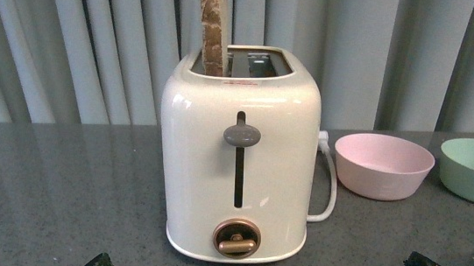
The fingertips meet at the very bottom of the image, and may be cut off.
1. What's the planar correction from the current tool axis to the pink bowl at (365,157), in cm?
right 19, then down 14
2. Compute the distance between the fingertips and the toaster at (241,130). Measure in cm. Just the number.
14
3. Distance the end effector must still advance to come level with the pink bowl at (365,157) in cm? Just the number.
36
